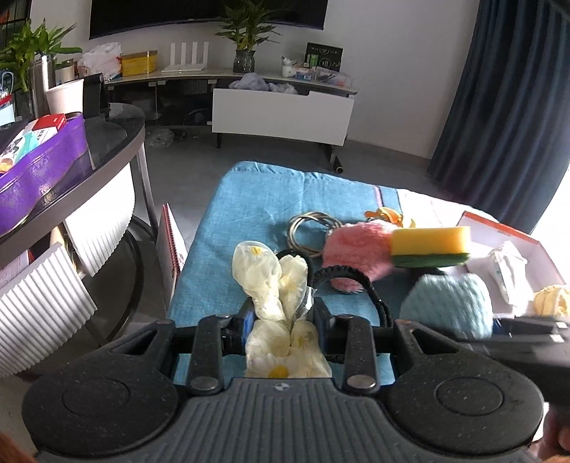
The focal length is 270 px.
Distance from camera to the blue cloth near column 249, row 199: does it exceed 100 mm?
Yes

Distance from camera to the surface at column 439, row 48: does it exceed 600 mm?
Yes

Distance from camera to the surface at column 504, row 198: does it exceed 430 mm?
Yes

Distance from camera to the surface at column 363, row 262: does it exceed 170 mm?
Yes

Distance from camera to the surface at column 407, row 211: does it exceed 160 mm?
Yes

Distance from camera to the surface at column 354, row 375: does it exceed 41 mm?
Yes

